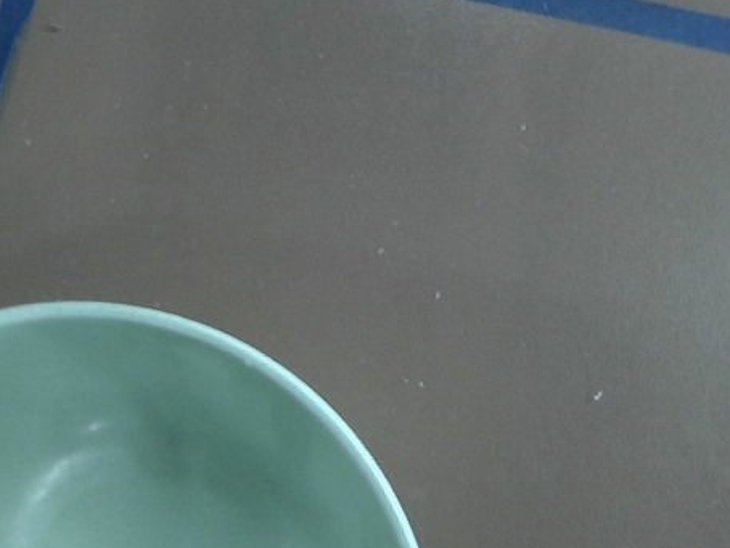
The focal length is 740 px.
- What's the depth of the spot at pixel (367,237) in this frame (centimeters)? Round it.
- It's about 20cm away.
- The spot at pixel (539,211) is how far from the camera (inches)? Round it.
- Looks like 8in.
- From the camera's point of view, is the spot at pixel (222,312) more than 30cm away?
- No
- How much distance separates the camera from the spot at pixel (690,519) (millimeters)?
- About 192mm from the camera.
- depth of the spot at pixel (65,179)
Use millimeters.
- The camera is 195mm from the spot at pixel (65,179).
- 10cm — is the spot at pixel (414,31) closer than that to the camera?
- No
